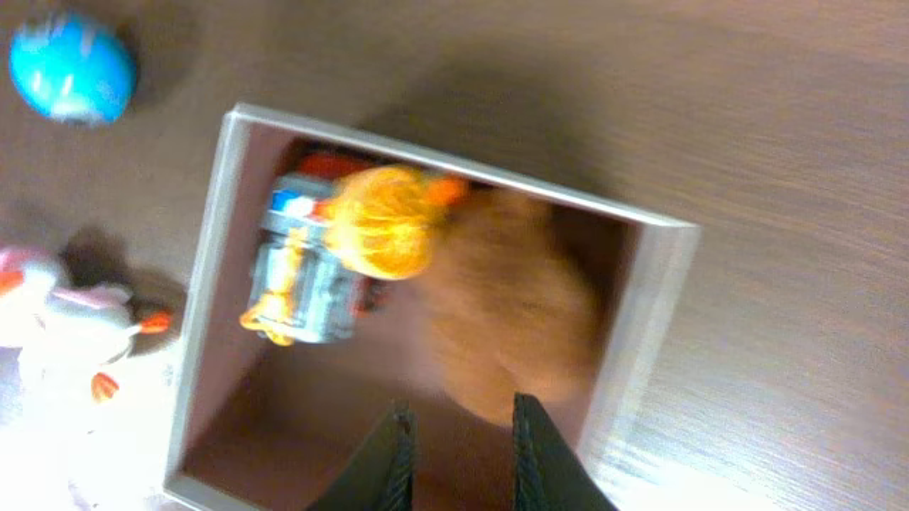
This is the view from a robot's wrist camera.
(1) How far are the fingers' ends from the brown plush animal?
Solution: It's 104 mm.
